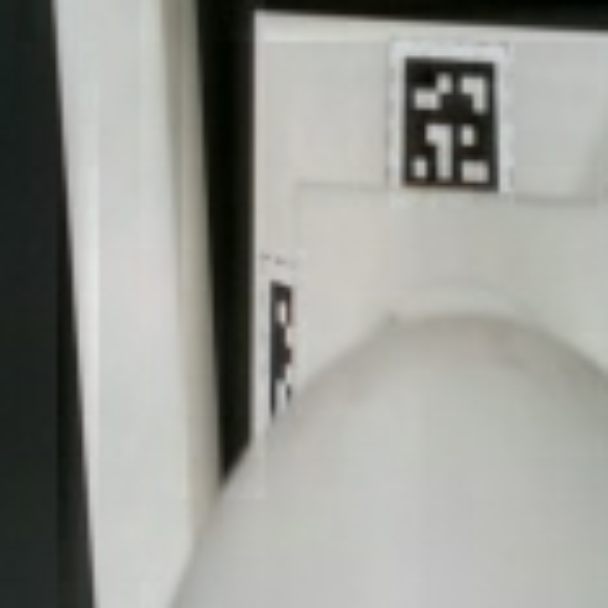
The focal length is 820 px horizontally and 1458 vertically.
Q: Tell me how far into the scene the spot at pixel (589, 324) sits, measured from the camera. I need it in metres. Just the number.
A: 0.127
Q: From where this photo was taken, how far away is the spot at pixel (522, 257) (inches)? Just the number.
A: 5.0
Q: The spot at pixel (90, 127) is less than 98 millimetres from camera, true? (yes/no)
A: No.
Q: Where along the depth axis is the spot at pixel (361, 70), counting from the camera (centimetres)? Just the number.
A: 17.8
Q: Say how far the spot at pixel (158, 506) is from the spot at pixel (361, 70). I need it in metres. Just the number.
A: 0.067
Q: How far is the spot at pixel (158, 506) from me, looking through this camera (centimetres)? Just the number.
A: 17.2
